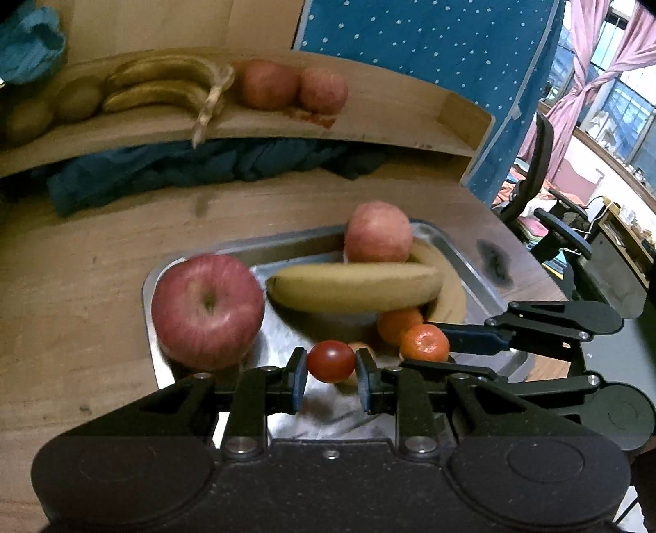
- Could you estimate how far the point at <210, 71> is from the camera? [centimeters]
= 23.3
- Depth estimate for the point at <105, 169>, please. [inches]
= 8.3
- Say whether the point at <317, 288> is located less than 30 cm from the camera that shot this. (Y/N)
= Y
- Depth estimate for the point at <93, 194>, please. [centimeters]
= 21.7
